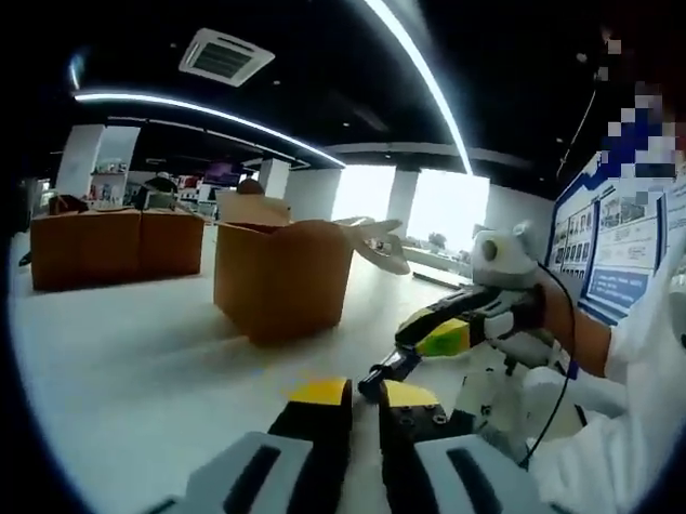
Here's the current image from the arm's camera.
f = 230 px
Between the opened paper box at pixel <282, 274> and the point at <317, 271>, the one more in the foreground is the opened paper box at pixel <282, 274>.
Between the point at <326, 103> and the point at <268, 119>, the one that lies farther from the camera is the point at <268, 119>.
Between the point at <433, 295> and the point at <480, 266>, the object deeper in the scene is the point at <433, 295>.
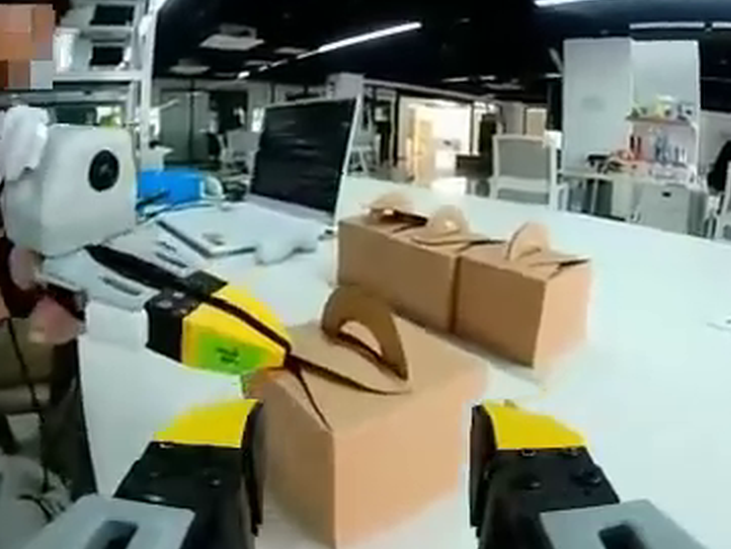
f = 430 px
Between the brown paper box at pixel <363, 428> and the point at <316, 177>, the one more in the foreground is the brown paper box at pixel <363, 428>.
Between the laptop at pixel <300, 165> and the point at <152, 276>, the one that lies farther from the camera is the laptop at pixel <300, 165>.
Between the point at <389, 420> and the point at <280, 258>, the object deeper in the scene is the point at <280, 258>.
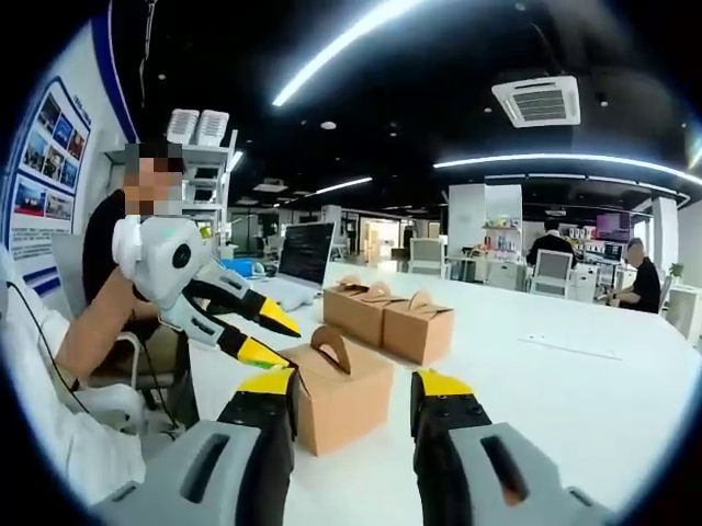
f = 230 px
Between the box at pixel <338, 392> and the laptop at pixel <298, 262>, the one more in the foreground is the box.
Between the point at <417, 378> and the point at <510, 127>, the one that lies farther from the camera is the point at <510, 127>.
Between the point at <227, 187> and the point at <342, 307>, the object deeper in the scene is the point at <227, 187>.
